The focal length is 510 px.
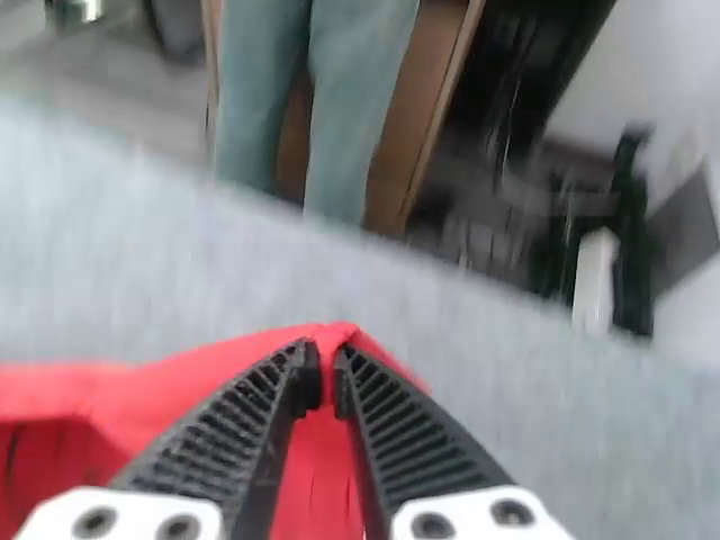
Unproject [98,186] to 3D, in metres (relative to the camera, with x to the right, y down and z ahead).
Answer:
(-0.190, -0.058, 0.381)

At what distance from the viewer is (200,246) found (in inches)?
14.37

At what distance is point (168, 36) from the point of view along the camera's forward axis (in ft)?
5.181

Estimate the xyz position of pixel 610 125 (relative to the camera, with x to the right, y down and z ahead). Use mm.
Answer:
(721, -391, 1447)

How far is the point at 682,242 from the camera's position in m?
1.014

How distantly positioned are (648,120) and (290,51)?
102.0cm

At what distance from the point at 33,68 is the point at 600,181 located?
5.461 feet

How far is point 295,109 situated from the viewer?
3.646 feet

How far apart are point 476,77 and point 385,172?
16.85 inches

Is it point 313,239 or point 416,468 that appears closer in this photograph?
point 416,468

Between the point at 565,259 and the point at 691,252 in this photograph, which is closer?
the point at 691,252

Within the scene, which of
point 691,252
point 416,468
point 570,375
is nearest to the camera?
point 416,468

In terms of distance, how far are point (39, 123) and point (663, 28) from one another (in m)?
1.353

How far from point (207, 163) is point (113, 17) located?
0.703 m

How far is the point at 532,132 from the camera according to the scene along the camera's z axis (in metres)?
1.534

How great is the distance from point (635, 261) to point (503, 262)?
293 mm

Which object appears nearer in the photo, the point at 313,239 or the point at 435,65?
the point at 313,239

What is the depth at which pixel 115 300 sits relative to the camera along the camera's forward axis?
13.23 inches

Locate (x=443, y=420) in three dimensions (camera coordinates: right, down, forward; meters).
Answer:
(0.017, 0.029, 0.096)

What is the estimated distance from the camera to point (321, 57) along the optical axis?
84.1 cm

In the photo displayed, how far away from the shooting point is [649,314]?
3.310ft

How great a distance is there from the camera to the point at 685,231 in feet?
3.354

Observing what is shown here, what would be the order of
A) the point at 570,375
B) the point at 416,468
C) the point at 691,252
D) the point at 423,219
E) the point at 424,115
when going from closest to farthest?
the point at 416,468
the point at 570,375
the point at 691,252
the point at 424,115
the point at 423,219
